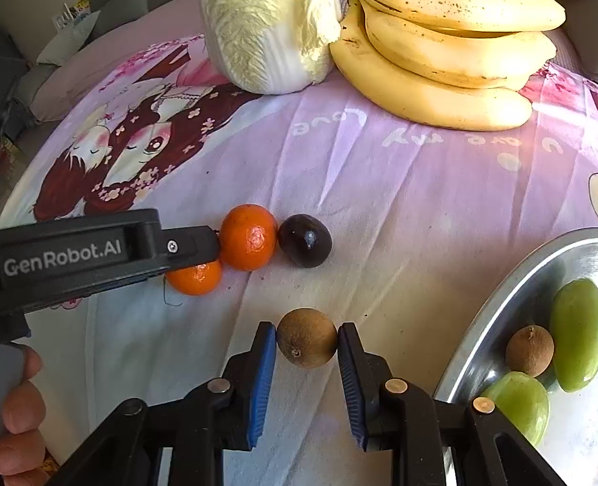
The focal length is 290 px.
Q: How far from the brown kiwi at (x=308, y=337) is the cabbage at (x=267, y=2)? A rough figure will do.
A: about 194 mm
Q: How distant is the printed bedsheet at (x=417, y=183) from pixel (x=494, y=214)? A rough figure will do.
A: about 51 mm
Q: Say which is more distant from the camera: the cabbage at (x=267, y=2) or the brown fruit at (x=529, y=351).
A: the cabbage
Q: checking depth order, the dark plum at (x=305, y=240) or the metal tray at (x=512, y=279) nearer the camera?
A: the metal tray
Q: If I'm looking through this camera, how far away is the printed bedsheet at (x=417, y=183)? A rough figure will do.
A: about 166 mm
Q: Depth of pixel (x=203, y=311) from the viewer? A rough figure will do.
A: about 160 mm
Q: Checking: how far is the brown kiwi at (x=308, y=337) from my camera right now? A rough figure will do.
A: about 113 mm
